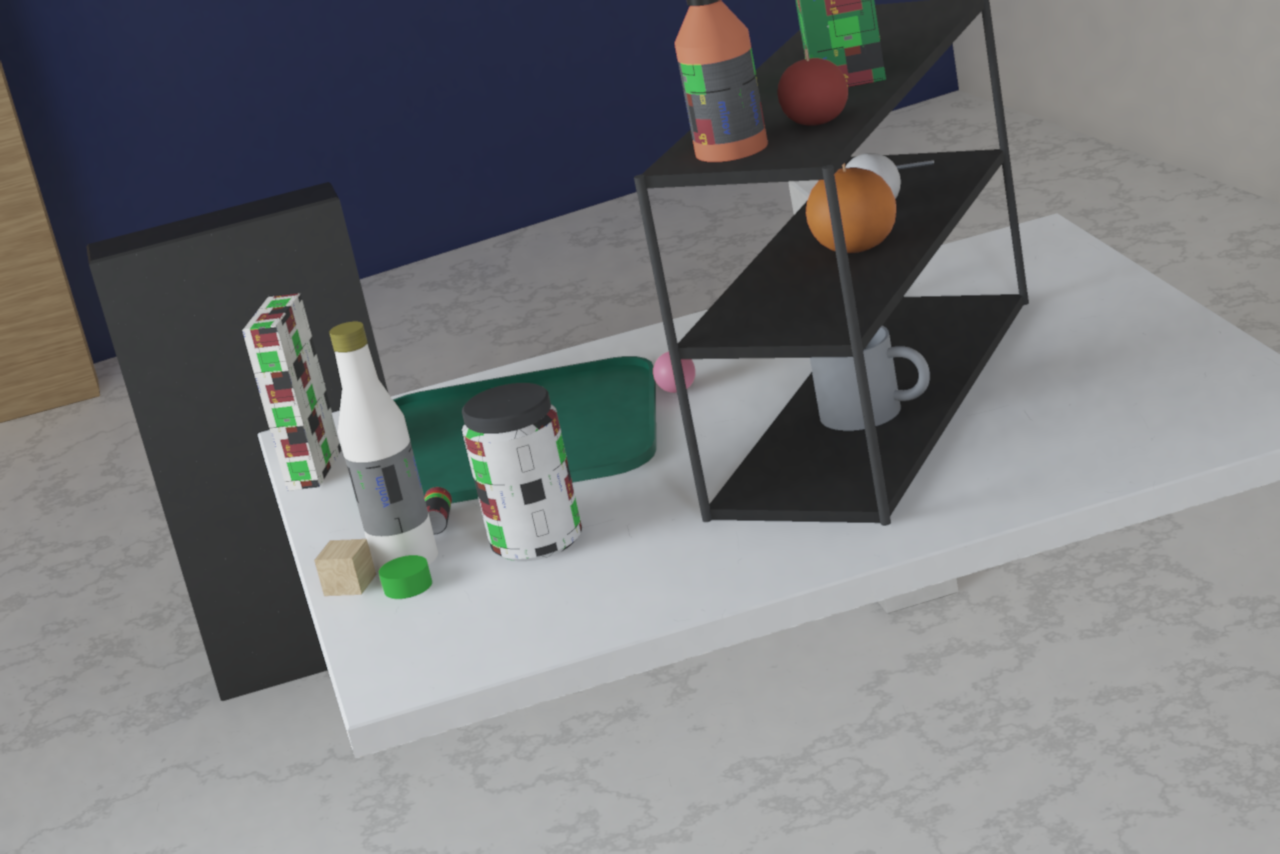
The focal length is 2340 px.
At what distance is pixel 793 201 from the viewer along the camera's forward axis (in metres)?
3.581

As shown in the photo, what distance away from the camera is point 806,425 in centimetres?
221.5

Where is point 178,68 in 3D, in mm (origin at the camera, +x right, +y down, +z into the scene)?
(-1066, -828, 5399)

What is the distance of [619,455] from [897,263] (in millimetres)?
338

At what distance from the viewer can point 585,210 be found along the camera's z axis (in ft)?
19.326

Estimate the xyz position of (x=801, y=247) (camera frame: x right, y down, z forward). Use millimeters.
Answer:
(152, -169, 2199)

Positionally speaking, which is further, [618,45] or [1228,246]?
[618,45]

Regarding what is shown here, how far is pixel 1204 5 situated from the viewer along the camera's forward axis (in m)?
5.055

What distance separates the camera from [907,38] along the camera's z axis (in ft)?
7.217

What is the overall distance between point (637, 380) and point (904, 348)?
1.162ft

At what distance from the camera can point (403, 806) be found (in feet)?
11.383

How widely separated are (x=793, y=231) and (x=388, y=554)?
1.643 feet

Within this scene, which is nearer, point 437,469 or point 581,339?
point 437,469

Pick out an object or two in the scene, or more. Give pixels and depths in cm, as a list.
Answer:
- cube (345, 567): 208.2 cm
- cap (405, 577): 205.8 cm

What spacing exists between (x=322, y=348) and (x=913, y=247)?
1733 millimetres

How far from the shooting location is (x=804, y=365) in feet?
7.802

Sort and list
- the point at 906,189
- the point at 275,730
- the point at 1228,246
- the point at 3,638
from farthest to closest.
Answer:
the point at 1228,246, the point at 3,638, the point at 275,730, the point at 906,189

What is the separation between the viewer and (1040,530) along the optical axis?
1.977 metres
